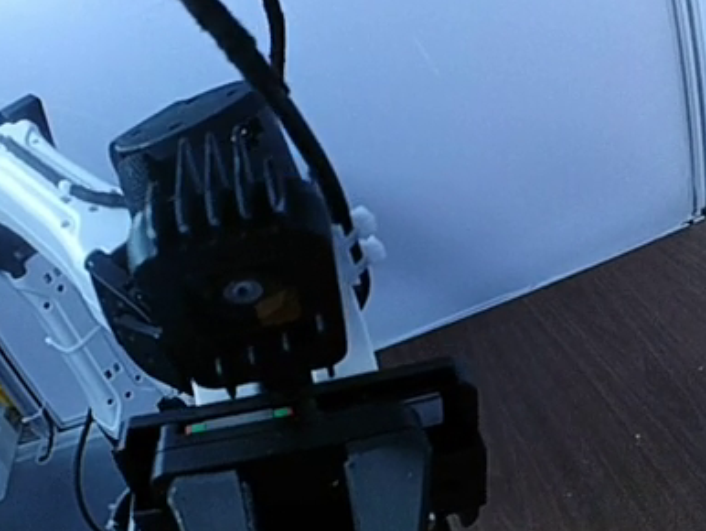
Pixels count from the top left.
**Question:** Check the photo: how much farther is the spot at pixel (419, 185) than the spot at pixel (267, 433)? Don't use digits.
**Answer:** Sixty centimetres

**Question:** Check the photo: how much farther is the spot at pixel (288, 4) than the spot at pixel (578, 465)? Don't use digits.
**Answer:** Ten centimetres

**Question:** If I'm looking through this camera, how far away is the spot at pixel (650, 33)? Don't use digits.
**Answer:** Seventy-one centimetres

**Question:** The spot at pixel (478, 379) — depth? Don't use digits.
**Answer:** Sixty-seven centimetres

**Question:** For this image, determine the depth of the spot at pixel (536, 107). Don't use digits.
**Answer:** Seventy-three centimetres

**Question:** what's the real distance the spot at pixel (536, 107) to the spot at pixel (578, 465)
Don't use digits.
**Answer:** Forty-three centimetres

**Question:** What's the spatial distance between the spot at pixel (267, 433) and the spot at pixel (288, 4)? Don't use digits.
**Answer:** Fifty-seven centimetres

